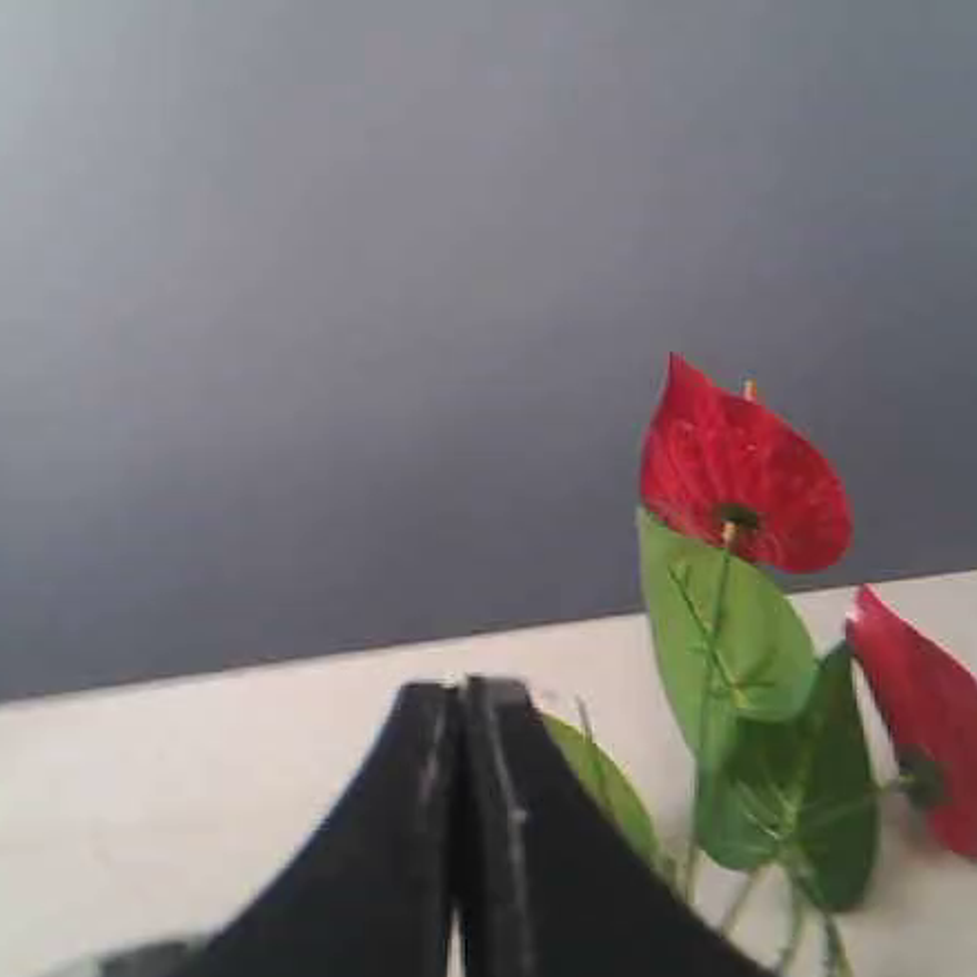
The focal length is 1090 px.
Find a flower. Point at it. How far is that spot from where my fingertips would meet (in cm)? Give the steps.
Where the fingertips would meet: pixel (463, 758), depth: about 12.0 cm
Flower: pixel (722, 466), depth: about 48.3 cm
Ahead = object depth - fingertip depth = 48.3 - 12.0 = 36.3 cm
Right of the fingertips: about 11.2 cm
Down from the fingertips: about -3.2 cm
Distance = sqrt(ahead^2 + right^2 + down^2) = sqrt(36.3^2 + 11.2^2 + (-3.2)^2) = 38.1 cm
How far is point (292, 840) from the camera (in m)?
0.52
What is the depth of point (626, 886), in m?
0.08
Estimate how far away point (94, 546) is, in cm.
101.5
